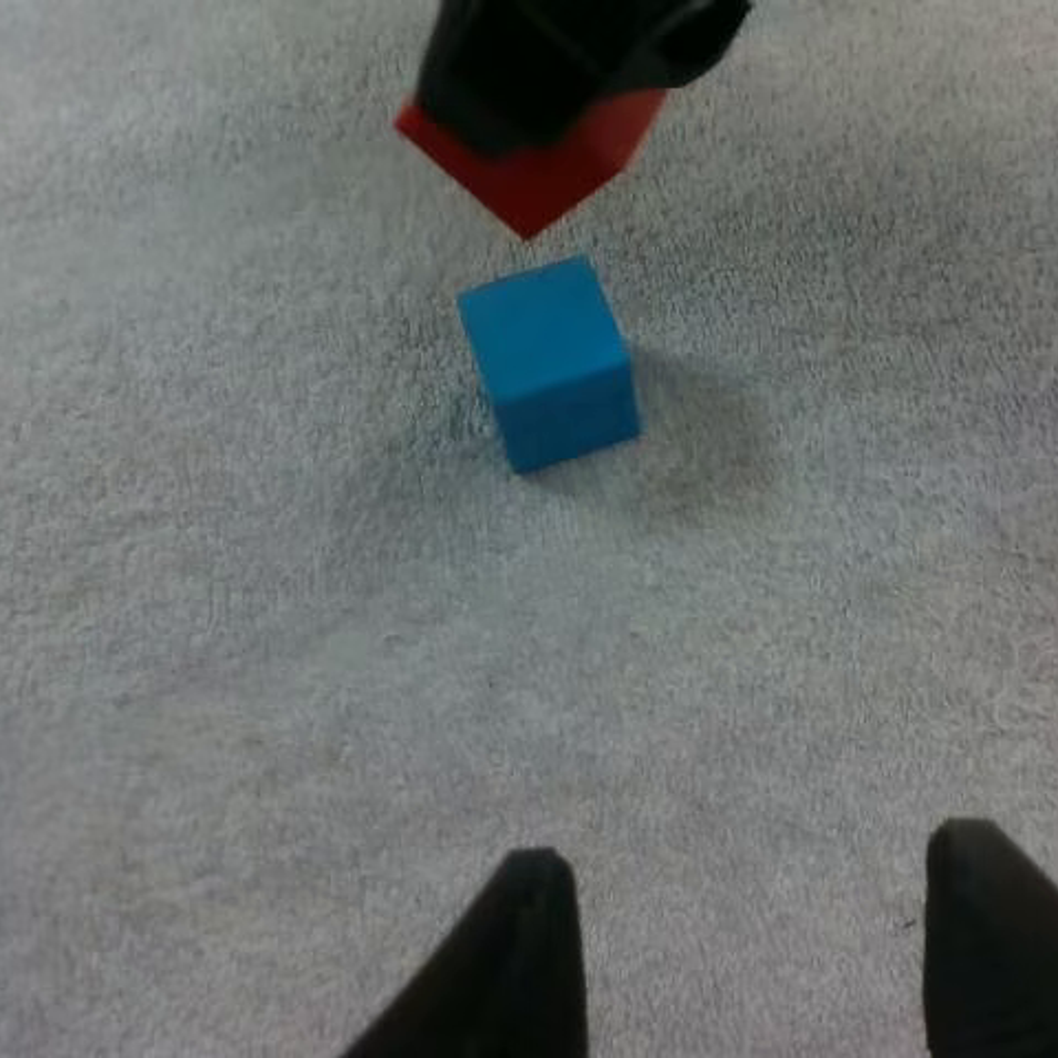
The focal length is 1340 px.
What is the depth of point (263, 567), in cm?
36.7
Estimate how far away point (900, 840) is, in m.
0.323
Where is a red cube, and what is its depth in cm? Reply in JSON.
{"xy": [534, 166], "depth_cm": 28.6}
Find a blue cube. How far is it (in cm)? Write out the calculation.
Position in the image: (549, 360)
Edge pixels: (524, 272), (584, 452)
Size in the image = √((584 - 524)² + (452 - 272)²) = 190 px
Real size ≈ 5.1 cm
Distance from the camera = focal length × real size / size in the image = 1340 × 5.1 / 190 = 36.0 cm
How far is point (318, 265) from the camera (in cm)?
41.1
